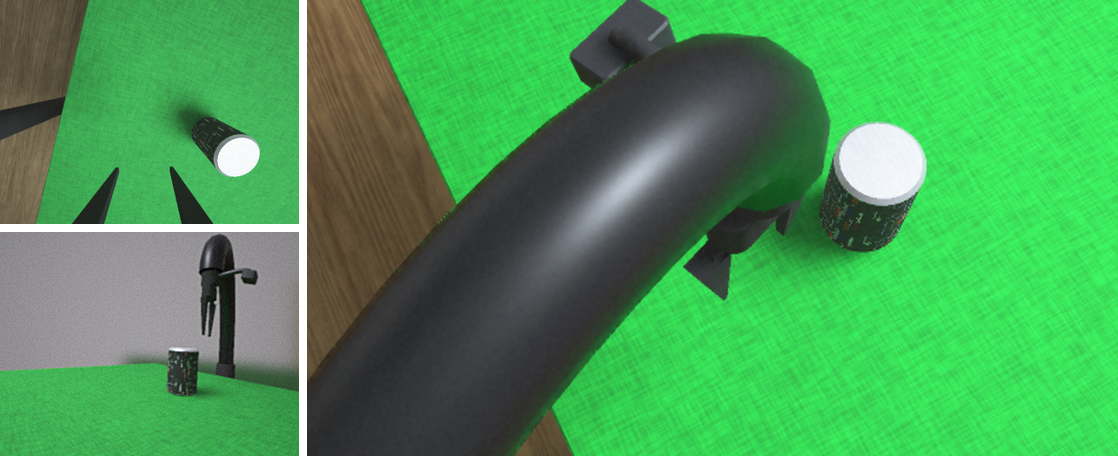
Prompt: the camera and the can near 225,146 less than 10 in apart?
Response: yep

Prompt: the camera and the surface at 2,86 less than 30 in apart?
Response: nope

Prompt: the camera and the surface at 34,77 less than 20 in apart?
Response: nope

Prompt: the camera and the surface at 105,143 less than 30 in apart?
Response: yep

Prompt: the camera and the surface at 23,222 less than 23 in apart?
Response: nope

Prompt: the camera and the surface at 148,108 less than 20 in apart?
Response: yep

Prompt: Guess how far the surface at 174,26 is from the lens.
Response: It's 10.6 in away.

